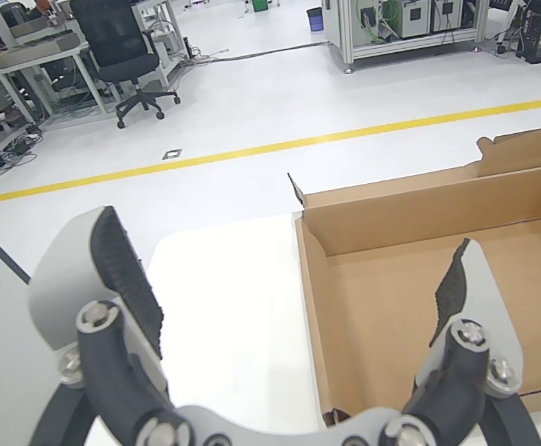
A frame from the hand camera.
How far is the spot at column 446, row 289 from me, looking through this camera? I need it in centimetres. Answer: 10.9
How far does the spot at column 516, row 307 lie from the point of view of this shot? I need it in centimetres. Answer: 29.8
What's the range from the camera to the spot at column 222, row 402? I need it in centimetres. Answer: 30.5
